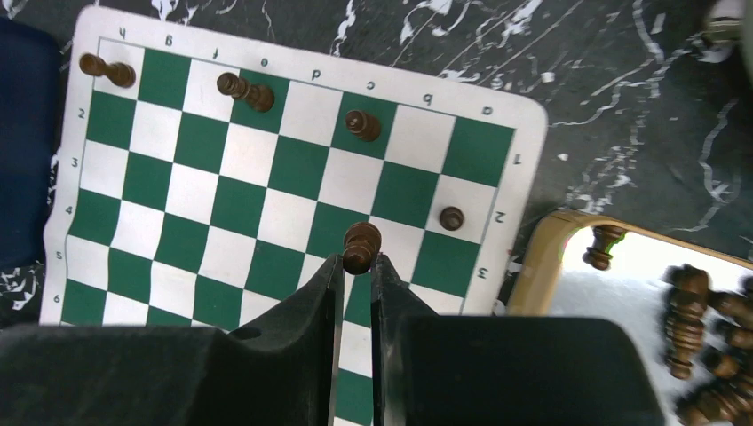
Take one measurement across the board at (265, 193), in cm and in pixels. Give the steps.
Real size ~ 33.5 cm
Edges: (59, 163), (516, 231)
Size in pixels = sqrt((516 - 59)**2 + (231 - 163)**2) = 462 px
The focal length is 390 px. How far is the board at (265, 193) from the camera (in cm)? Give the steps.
Depth = focal length * real size / size in pixels = 390 * 33.5 / 462 = 28.3 cm
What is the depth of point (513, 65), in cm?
23.2
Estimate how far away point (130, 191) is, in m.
0.282
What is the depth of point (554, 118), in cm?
23.1
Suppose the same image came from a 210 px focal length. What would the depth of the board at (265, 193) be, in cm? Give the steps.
Depth = focal length * real size / size in pixels = 210 * 33.5 / 462 = 15.2 cm
